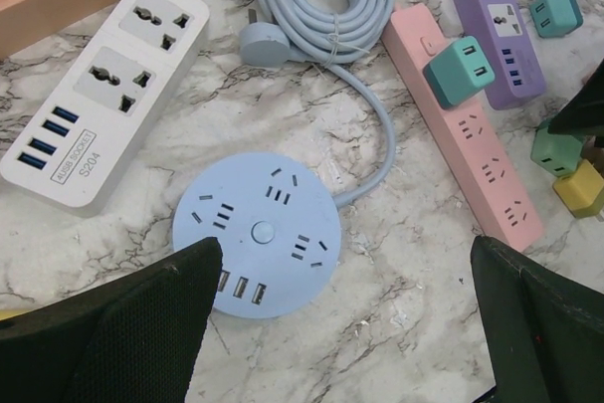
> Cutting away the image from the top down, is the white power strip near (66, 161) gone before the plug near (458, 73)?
No
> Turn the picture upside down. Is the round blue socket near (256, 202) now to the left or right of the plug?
Right
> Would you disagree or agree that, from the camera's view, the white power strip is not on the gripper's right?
Agree
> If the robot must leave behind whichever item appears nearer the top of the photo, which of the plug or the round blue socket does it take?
The round blue socket
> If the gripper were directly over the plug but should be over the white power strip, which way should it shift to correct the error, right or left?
Left
